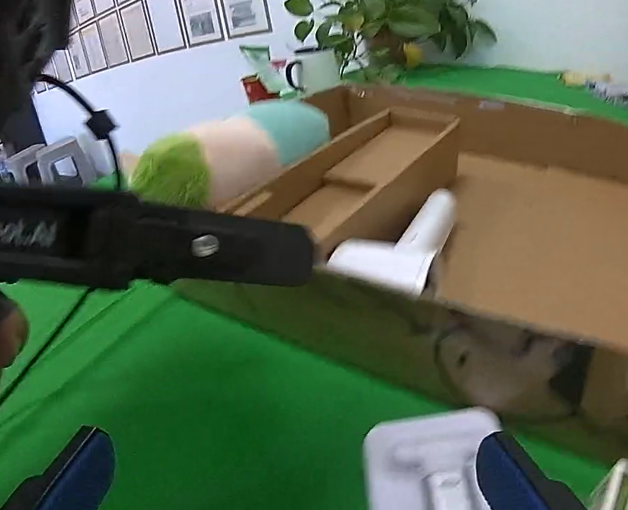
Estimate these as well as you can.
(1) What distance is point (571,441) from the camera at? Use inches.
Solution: Roughly 7.1 inches.
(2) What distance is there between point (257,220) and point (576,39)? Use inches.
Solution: Estimated: 48.8 inches.
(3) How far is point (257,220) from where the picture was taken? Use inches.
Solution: 5.2 inches or so.
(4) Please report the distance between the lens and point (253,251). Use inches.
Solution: Close to 5.1 inches.
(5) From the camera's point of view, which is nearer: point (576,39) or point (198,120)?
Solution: It looks like point (576,39) is nearer.
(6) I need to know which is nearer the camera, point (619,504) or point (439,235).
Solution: It looks like point (619,504) is nearer.
